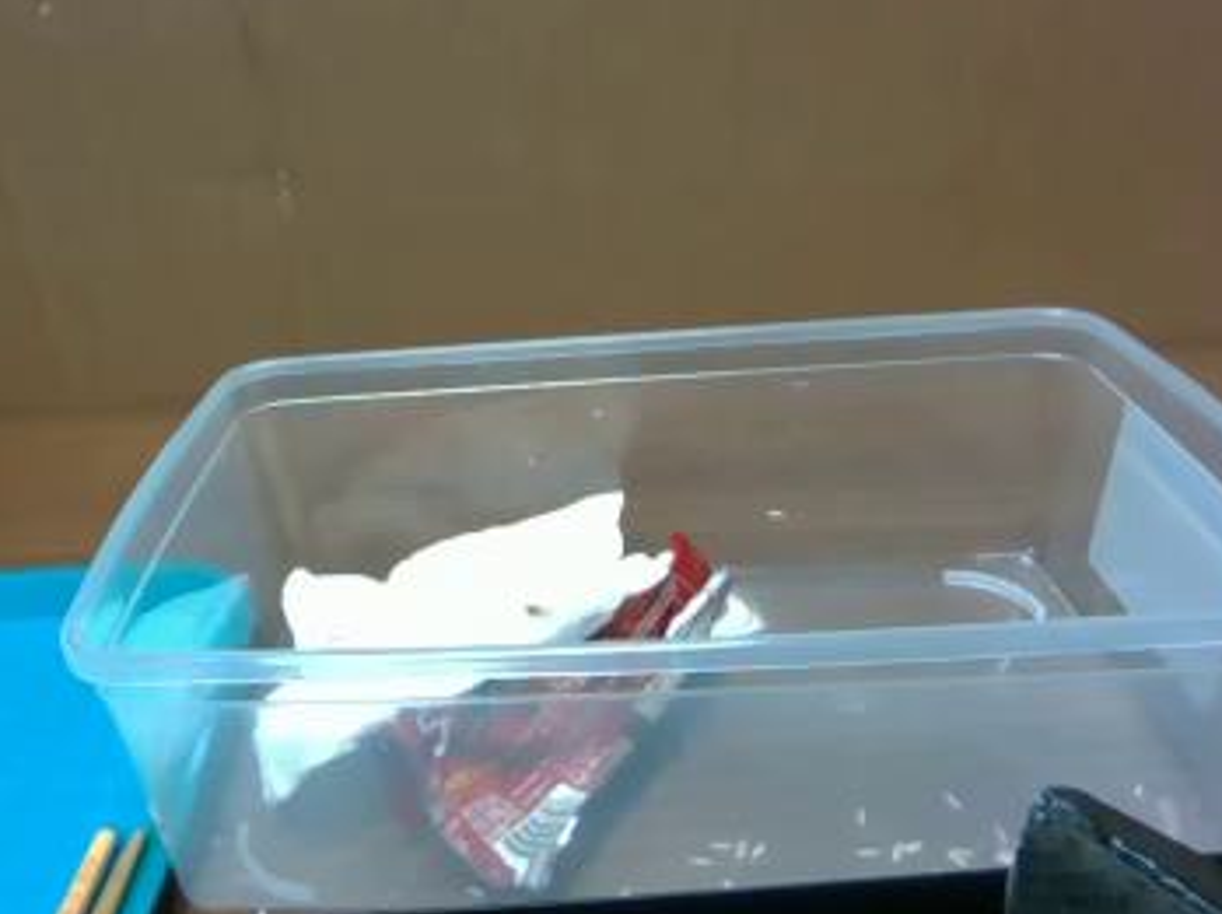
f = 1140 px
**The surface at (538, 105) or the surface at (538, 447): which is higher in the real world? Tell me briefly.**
Of the surface at (538, 105) and the surface at (538, 447), the surface at (538, 105) is higher.

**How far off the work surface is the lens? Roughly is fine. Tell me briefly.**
The lens's height over the work surface is 0.26 m.

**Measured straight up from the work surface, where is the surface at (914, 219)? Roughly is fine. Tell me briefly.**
Relative to the work surface, the height of the surface at (914, 219) is 0.08 m.

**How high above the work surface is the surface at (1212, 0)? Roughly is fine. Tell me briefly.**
The surface at (1212, 0) is 0.17 m above the work surface.

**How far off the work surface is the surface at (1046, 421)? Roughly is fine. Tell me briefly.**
Measured up from the work surface, the surface at (1046, 421) is at 0.06 m.

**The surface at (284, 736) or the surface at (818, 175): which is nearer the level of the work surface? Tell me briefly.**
The one that's lower is the surface at (284, 736).

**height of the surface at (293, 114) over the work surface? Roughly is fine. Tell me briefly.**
Relative to the work surface, the height of the surface at (293, 114) is 0.16 m.

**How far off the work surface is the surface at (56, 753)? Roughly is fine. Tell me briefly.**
The surface at (56, 753) is 0.00 m above the work surface.

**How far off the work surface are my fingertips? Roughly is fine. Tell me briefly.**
The fingertips are 0.19 m off the work surface.

